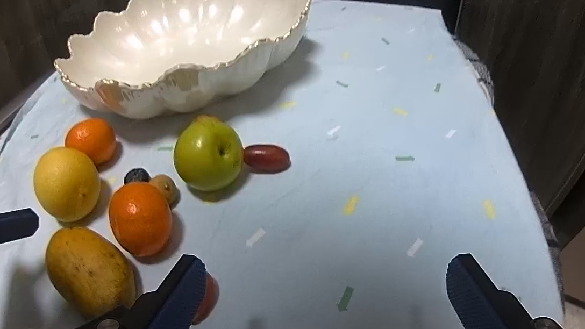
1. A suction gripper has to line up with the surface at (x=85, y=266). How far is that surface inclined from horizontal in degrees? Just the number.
13
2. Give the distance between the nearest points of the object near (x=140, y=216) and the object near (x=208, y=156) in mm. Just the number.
23
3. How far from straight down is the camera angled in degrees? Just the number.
44
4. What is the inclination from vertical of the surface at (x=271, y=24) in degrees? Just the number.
44
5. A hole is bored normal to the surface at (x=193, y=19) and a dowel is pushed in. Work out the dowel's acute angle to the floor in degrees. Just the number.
45
